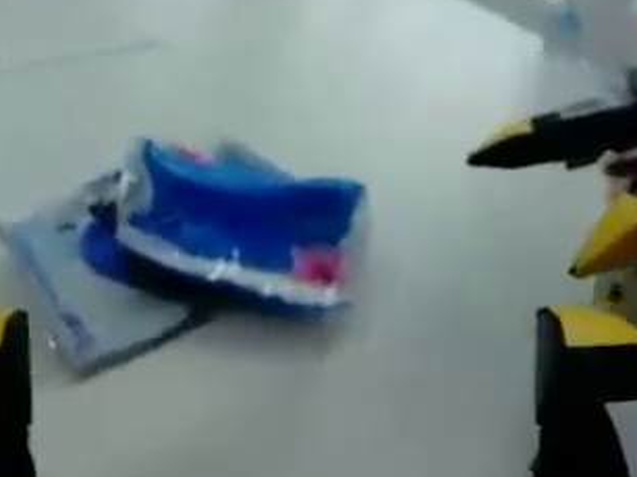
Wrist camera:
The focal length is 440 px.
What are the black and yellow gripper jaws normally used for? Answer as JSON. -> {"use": "grasping and holding objects"}
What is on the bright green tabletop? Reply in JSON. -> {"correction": "the tabletop is whitish, not green", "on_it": "a shiny blue packet with pink details and a flat pale item"}
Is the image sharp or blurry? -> Rather blurry
Work out how far the point located at (59, 289) is from the camera's viewpoint. (Unit: mm) Return JSON. -> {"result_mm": 213}
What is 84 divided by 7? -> 12
Does the point located at (241, 222) lie farther from the camera than the point located at (220, 36)? Return JSON. -> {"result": false}
